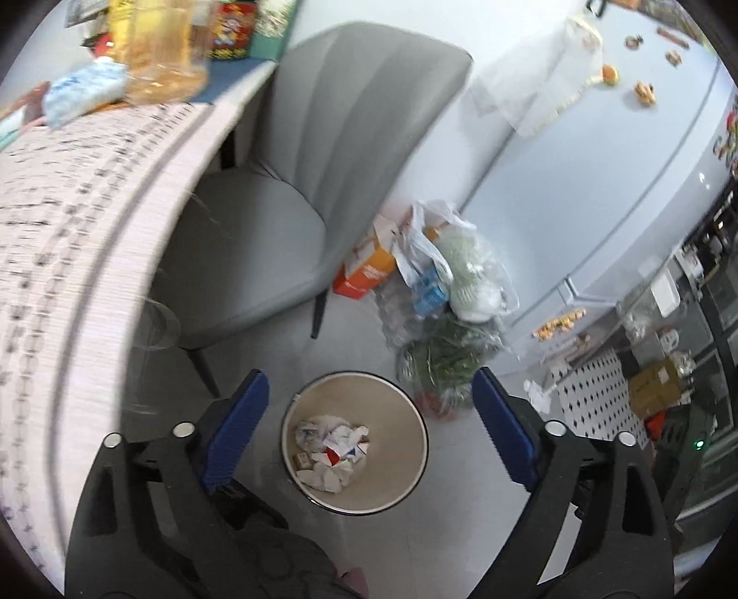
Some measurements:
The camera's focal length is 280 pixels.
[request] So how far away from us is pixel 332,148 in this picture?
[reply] Around 55.3 centimetres.
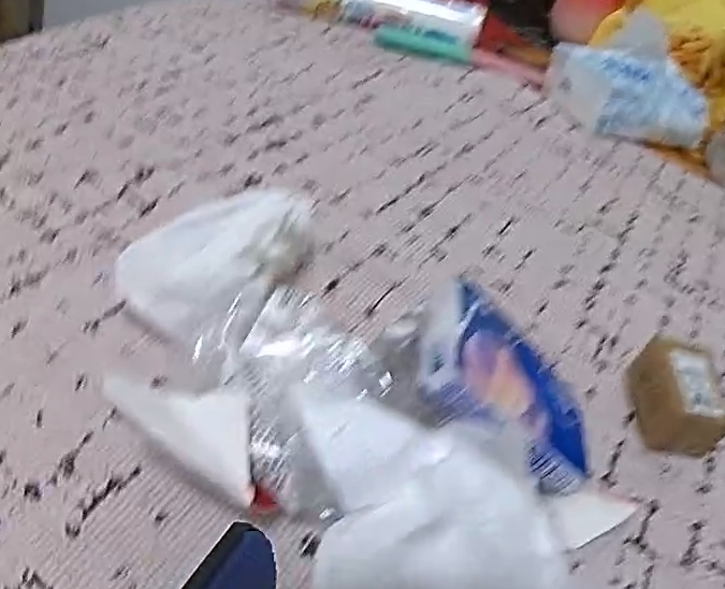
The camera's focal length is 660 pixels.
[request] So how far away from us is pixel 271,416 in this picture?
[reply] Around 18.8 centimetres.
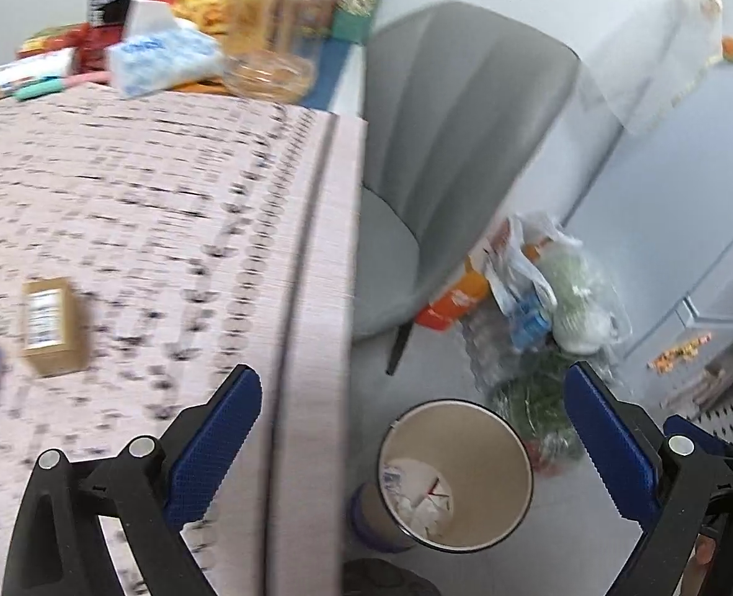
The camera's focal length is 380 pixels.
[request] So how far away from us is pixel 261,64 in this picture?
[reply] Around 36.6 centimetres.
